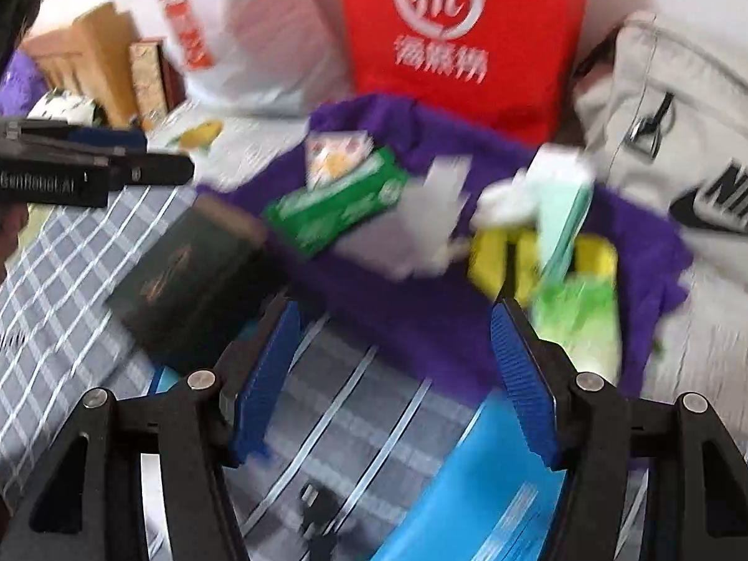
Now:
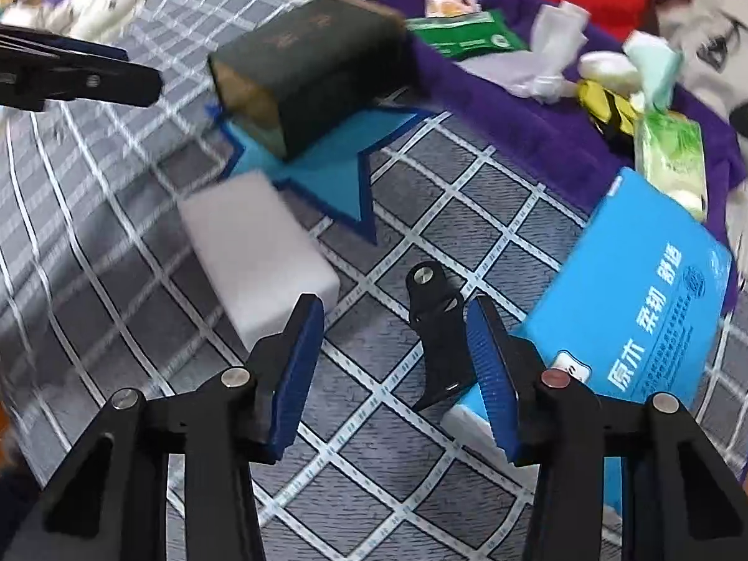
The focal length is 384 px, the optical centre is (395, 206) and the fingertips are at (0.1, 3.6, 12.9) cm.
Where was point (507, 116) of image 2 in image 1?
[383, 316]
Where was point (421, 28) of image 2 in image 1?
[297, 209]
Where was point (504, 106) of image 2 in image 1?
[378, 306]
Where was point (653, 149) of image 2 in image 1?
[545, 330]
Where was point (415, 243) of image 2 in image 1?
[302, 464]
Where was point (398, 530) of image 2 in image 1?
out of view
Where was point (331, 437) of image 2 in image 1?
out of view
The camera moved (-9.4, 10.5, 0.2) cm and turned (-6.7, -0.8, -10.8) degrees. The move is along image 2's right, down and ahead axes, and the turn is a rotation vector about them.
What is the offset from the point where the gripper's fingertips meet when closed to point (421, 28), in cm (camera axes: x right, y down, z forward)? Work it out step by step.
Match in image 1: (297, 209)
Lens distortion: too large to triangulate
Estimated depth ≈ 30.9 cm
Right of the camera ≈ 2.2 cm
Down from the camera ≈ -15.5 cm
From the fingertips = (right, down, depth) - fingertips = (2.2, -15.5, 30.9) - (0.1, 3.6, 12.9) = (2.1, -19.1, 18.0) cm
Between the fingers? no
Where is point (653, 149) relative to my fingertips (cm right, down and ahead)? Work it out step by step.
Match in image 1: (545, 330)
Lens distortion: too large to triangulate
Estimated depth ≈ 21.3 cm
Right of the camera ≈ 17.2 cm
Down from the camera ≈ -3.8 cm
From the fingertips = (right, down, depth) - fingertips = (17.2, -3.8, 21.3) - (0.1, 3.6, 12.9) = (17.1, -7.4, 8.4) cm
Between the fingers? no
